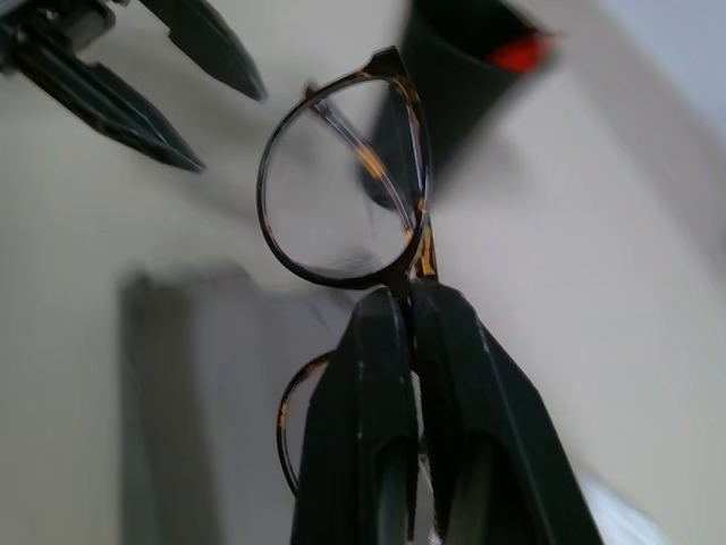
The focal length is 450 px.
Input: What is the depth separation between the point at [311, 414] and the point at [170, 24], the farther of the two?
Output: About 13.2 centimeters
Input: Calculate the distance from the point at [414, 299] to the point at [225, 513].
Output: About 14.3 centimeters
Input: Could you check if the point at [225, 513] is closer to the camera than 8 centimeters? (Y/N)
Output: N
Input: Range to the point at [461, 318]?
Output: About 7.5 centimeters
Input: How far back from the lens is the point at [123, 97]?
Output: About 19.6 centimeters
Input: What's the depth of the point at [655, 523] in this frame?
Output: About 22.5 centimeters
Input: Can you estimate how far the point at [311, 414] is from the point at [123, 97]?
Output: About 19.1 centimeters
